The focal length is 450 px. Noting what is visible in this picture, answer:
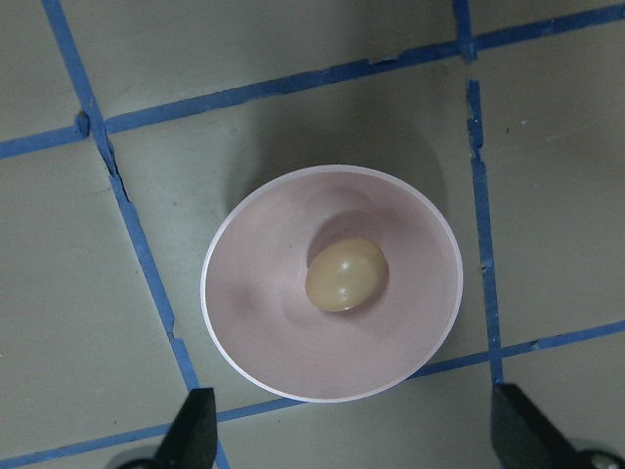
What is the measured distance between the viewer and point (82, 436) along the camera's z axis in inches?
14.36

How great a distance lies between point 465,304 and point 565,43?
0.627 feet

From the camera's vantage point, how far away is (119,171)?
11.66 inches

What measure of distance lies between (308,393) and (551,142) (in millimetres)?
234

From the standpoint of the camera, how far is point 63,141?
0.29 m

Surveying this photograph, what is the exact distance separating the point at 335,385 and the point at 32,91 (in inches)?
10.29

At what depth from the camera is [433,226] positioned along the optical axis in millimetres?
259

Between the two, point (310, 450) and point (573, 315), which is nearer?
point (573, 315)

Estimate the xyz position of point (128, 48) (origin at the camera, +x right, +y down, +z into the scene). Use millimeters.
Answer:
(-112, -113, 272)

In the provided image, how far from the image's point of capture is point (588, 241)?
33.8cm

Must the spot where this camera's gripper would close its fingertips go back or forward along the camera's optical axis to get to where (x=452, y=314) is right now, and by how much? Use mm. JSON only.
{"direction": "forward", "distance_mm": 106}

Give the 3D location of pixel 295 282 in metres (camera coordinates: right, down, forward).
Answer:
(-0.014, 0.033, 0.324)

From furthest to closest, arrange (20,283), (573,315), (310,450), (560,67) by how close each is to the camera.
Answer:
(310,450)
(573,315)
(20,283)
(560,67)

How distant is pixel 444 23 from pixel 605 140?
14.1cm

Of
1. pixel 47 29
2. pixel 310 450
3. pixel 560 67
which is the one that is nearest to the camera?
pixel 47 29

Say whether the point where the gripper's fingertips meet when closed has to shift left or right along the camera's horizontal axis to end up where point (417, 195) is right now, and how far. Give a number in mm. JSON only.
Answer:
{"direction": "right", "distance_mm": 41}

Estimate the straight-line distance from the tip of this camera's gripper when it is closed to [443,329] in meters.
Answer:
0.13

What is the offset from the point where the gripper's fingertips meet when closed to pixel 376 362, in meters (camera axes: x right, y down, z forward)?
(0.028, 0.026, 0.137)

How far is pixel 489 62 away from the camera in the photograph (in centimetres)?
28.9

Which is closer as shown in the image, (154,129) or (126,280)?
(154,129)

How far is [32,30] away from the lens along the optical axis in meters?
0.26

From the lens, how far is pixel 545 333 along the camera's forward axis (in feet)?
1.19

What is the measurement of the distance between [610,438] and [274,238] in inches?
14.18

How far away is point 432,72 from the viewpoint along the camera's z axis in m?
0.29

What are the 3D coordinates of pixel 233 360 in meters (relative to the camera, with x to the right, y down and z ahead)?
(-0.048, 0.073, 0.269)

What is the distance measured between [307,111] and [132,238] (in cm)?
14.7

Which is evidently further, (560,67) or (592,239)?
(592,239)
